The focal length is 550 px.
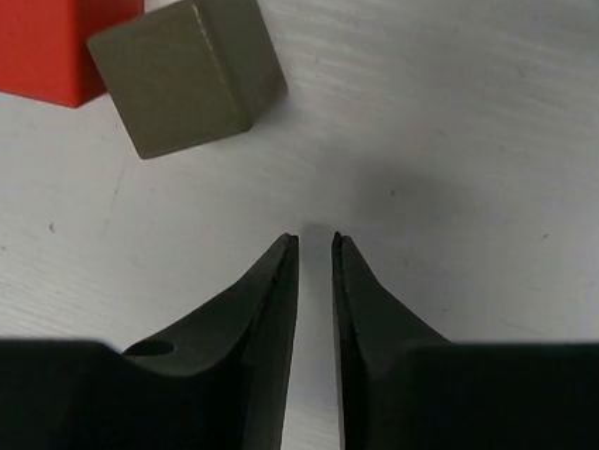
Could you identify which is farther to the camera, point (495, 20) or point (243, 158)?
point (243, 158)

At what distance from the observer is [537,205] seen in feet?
0.446

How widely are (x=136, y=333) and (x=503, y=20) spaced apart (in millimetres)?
153

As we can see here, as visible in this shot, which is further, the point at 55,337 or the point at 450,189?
the point at 55,337

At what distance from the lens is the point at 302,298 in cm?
17.0

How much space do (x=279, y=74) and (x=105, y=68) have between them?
41mm

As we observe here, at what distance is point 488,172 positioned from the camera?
0.445ft

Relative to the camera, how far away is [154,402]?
1.89 inches

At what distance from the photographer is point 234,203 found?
160 mm

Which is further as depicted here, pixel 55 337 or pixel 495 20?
pixel 55 337

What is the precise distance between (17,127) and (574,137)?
6.12 inches

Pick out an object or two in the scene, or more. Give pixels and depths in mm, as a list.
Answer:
- grey-brown block (186, 69): 113 mm
- red block (42, 21): 116 mm

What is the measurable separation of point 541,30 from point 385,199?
57 millimetres

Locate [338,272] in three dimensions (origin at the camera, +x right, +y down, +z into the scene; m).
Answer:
(0.009, 0.010, 0.119)

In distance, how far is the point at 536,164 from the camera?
13.1 cm

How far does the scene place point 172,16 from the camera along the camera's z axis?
108 mm

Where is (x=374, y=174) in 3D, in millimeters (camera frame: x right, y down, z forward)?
(20, -13, 144)

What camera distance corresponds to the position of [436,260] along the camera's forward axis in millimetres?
152
